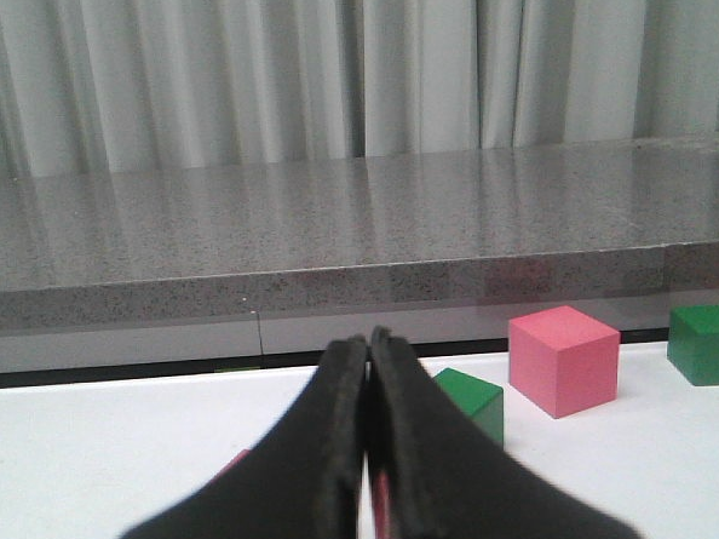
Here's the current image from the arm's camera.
> Compute the depth of the surface at column 571, row 481 in camera coordinates.
39.9 centimeters
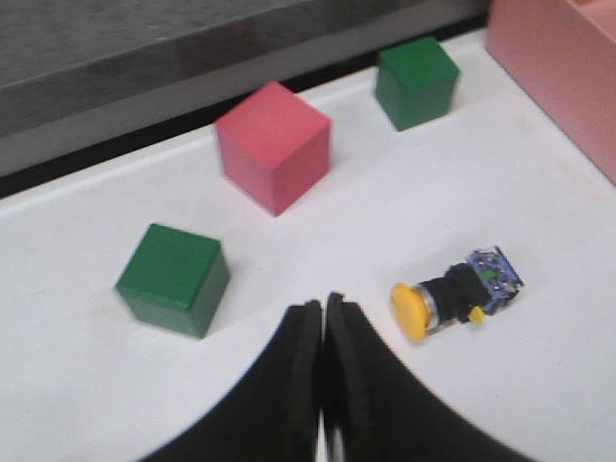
> Compute the depth of the surface at column 229, row 251 in camera coordinates.
39.1 centimeters
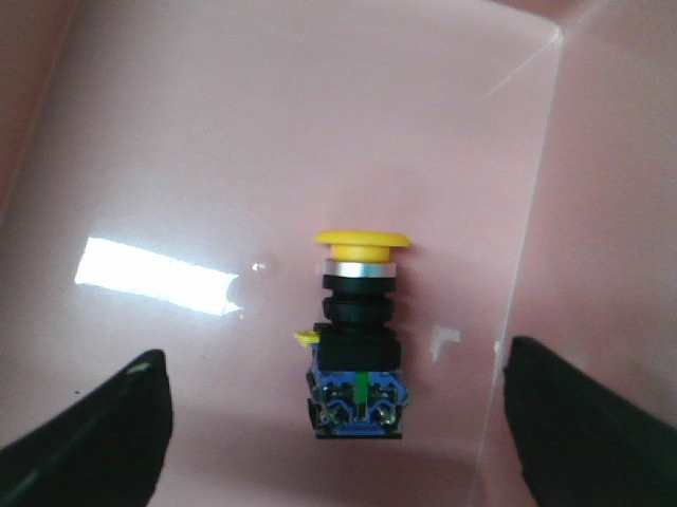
> Compute the depth of the surface at column 31, row 53 in camera coordinates.
20.8 centimeters
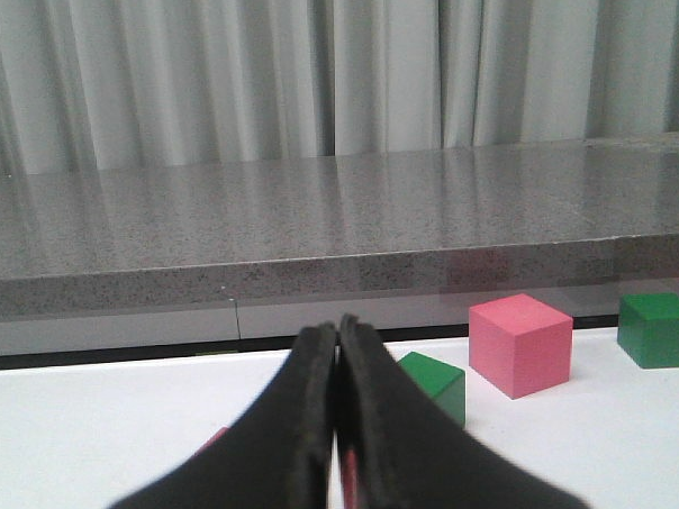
> Compute the depth of the surface at column 71, row 81 in camera coordinates.
110.8 centimeters
